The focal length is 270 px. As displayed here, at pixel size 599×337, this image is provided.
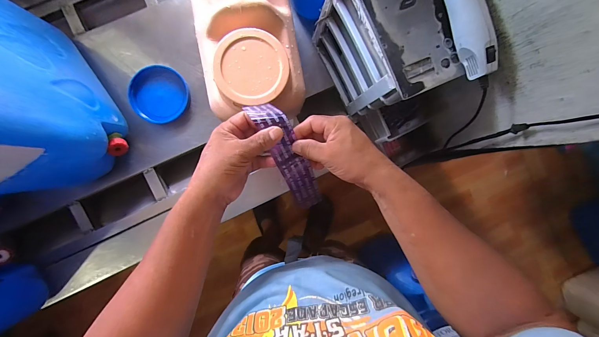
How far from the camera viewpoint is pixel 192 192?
0.992 feet

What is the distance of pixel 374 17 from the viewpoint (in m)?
0.39

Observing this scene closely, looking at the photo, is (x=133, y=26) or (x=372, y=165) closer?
(x=372, y=165)

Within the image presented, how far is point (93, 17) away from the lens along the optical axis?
25.03 inches

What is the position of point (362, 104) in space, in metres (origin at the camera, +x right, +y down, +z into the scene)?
(0.126, -0.128, 0.549)

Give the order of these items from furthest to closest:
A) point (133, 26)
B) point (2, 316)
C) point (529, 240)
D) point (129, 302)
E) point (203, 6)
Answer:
1. point (529, 240)
2. point (133, 26)
3. point (2, 316)
4. point (203, 6)
5. point (129, 302)

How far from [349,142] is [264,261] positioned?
1.561ft

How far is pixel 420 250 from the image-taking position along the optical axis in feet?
1.01

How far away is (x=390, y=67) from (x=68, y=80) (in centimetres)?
53.2

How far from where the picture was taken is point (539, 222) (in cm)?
140.1

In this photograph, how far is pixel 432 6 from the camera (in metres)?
0.40

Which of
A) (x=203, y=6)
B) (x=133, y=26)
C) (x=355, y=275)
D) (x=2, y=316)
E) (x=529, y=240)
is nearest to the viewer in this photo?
(x=355, y=275)

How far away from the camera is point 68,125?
16.04 inches

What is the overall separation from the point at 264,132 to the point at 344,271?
201 millimetres

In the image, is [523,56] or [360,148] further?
[523,56]

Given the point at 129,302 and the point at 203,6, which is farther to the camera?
the point at 203,6

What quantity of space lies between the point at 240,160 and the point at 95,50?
583 millimetres

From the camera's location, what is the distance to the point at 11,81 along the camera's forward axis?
351 mm

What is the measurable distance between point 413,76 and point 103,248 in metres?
0.72

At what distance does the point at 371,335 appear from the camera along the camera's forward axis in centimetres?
26.1

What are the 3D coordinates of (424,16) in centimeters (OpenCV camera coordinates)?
(18.4, -22.3, 40.2)

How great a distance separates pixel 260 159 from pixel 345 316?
21.5cm

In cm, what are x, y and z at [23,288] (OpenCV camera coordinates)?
(-55.8, 24.3, 55.4)
